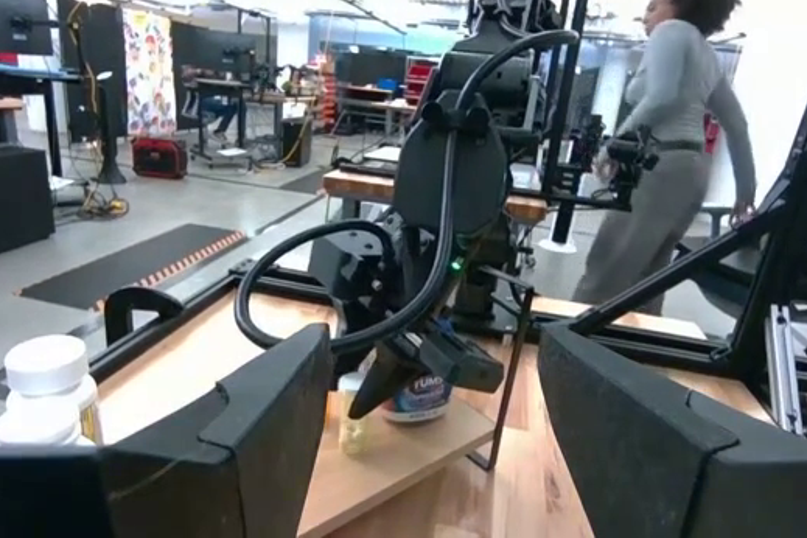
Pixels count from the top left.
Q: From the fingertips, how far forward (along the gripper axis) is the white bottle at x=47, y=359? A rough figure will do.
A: Still 7 inches.
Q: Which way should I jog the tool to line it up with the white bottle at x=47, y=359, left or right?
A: Hmm, left.
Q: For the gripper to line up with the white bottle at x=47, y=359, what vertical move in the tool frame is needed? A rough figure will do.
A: Target offset 4 inches down.
